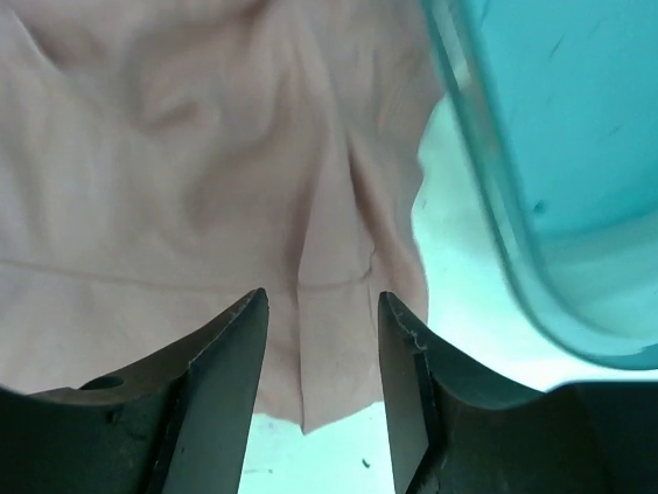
<question>Estimate the real-world distance between the surface at (292, 284) and the surface at (341, 268).</question>
<answer>2.8 centimeters</answer>
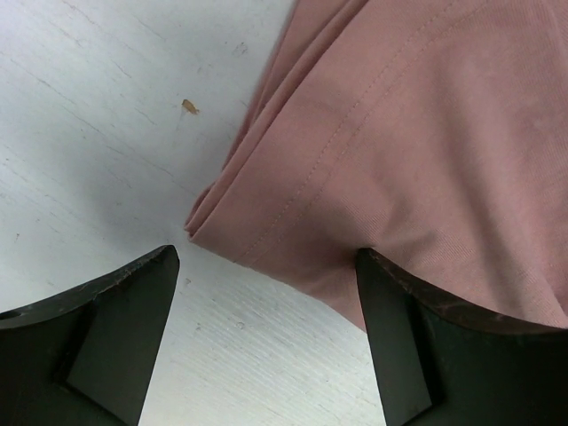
<question>Estimate the real-world distance between the surface at (265, 247) and the surface at (545, 311).</question>
<answer>11.6 centimeters</answer>
